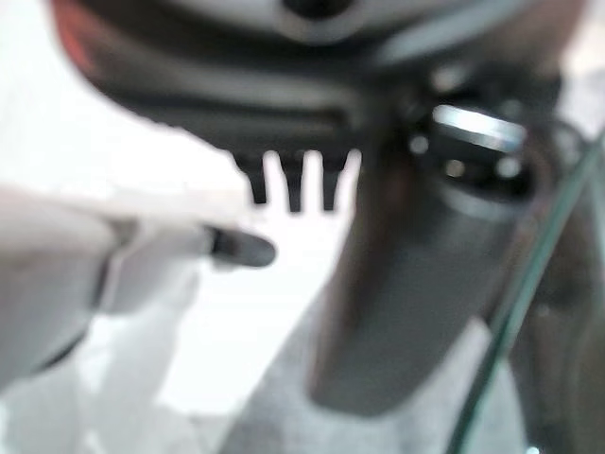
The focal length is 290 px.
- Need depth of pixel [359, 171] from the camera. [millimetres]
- Its depth is about 72 mm.
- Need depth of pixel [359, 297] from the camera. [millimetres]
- Its depth is about 76 mm.
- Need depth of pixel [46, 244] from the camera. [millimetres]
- Its depth is about 123 mm.
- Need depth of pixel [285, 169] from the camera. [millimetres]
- Its depth is about 138 mm.
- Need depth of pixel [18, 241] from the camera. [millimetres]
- Its depth is about 110 mm.
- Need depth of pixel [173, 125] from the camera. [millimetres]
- Its depth is about 65 mm.
